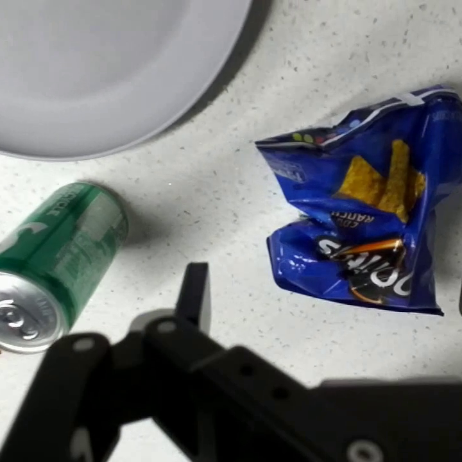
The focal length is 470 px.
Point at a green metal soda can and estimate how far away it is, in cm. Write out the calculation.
Location: (54, 256)
Opposite edges: (13, 232), (85, 307)
Apparent size = sqrt((85 - 13)^2 + (307 - 232)^2) = 104 px
True size: about 5.4 cm
Depth = focal length * true size / apparent size = 470 * 5.4 / 104 = 24.4 cm
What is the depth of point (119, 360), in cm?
10.8
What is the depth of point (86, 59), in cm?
26.7
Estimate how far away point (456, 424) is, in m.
0.082
